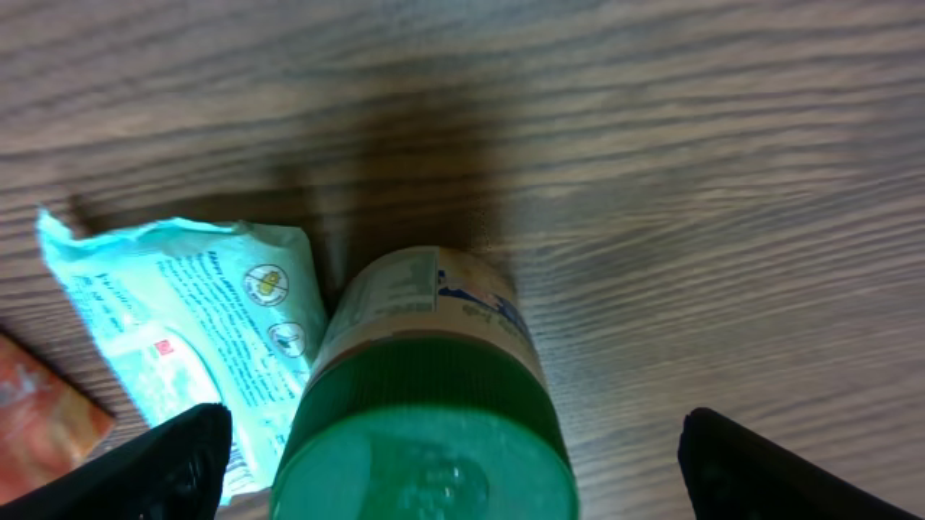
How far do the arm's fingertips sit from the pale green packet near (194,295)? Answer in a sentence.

The pale green packet near (194,295) lies roughly 91 millimeters from the fingertips.

